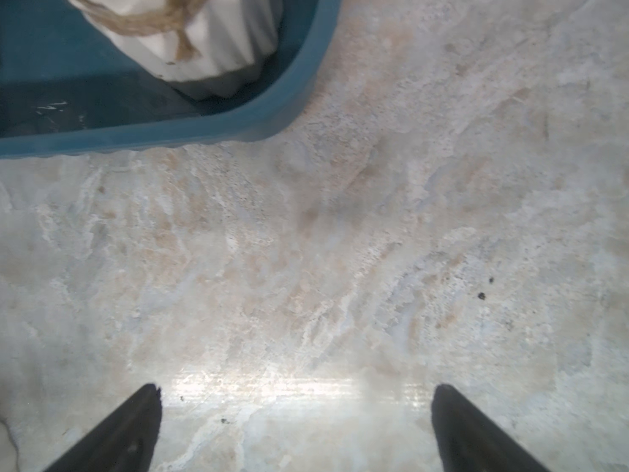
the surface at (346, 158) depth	7 inches
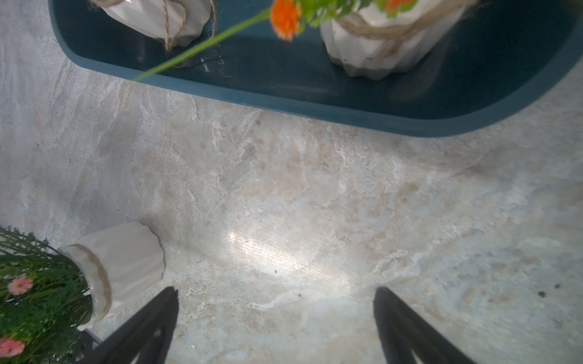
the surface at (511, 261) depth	6 inches
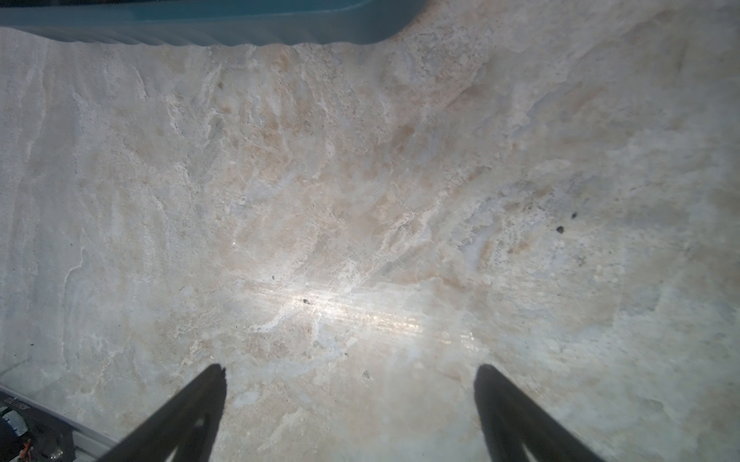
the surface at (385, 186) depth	7 inches
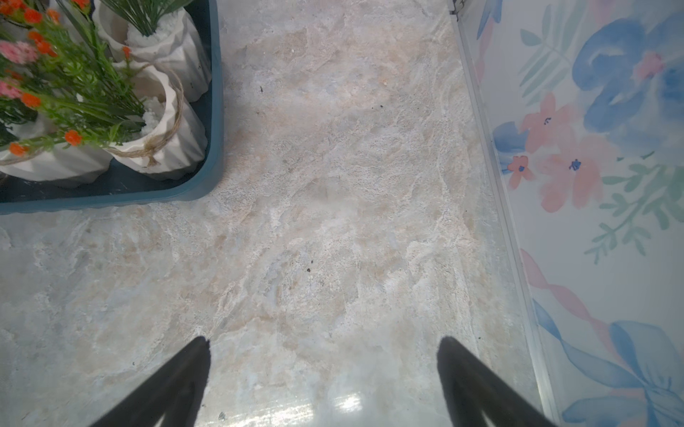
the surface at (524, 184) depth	14 inches
